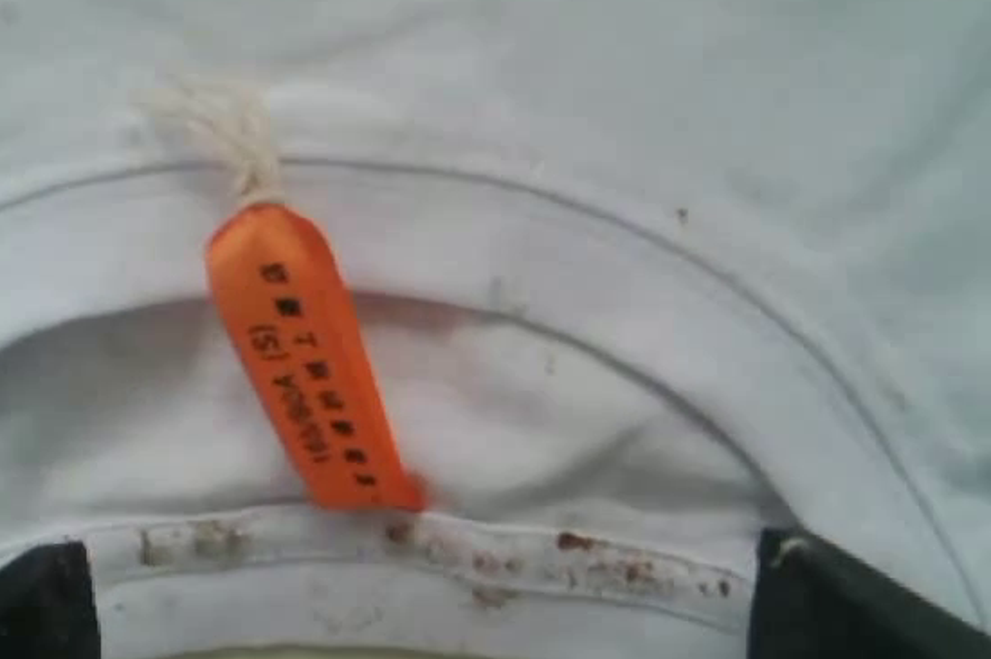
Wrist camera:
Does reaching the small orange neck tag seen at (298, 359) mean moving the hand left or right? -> left
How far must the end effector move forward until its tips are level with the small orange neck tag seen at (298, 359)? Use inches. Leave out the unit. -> 0.4
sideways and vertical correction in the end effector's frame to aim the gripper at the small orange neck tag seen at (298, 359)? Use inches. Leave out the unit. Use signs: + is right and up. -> -0.7, 1.2
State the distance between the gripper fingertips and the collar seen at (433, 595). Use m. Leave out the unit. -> 0.028
